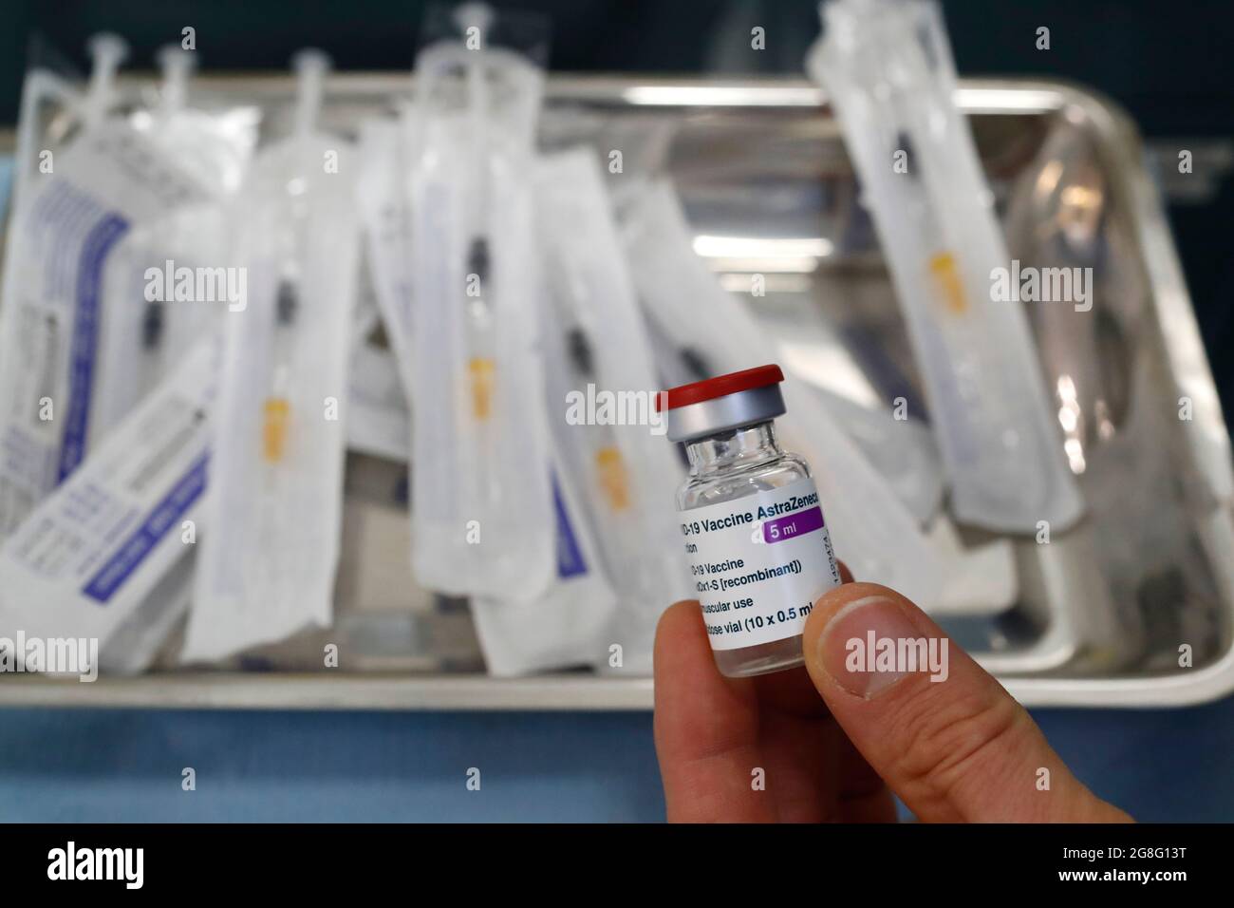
[request] How long does the vaccine vial at (749,521) measure from end to end, in centimetres? Tell me briefly.
[reply] Roughly 4.8 centimetres at its longest.
[request] teleop here, will the vial label fit between the pads at 1.3 centimetres open? (Y/N)
[reply] N
[request] length the red plastic cap please
In centimetres, please. Answer in a sentence.
[reply] It's 2.1 centimetres long.
[request] the vaccine vial at (749,521) how wide
In centimetres, please. Tell me briefly.
[reply] Maybe 2.2 centimetres.
[request] Checking: how far is the vial label at (759,563) from the red plastic cap at (719,387), in centimetres? Tell me briefly.
[reply] Just about 2.9 centimetres.
